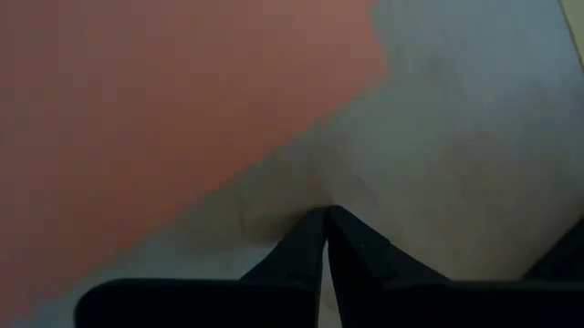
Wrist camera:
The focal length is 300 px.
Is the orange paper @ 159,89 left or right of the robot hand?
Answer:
left
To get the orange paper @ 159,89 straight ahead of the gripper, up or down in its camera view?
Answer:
up
